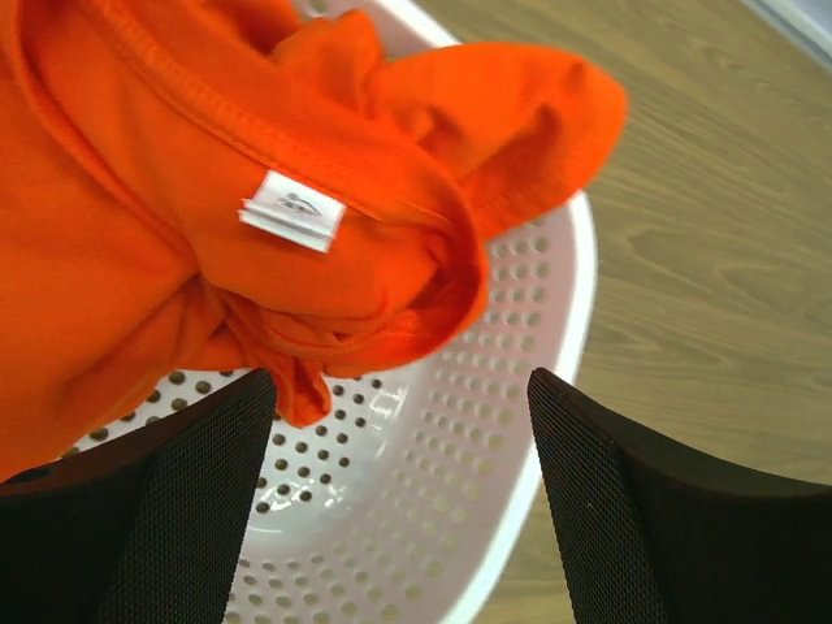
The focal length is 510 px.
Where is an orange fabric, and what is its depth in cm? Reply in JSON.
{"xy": [148, 113], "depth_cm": 15.6}
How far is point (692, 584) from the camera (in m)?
0.063
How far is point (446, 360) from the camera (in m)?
0.266
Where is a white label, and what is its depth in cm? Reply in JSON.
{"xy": [287, 208], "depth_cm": 15.2}
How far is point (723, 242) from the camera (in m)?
0.414
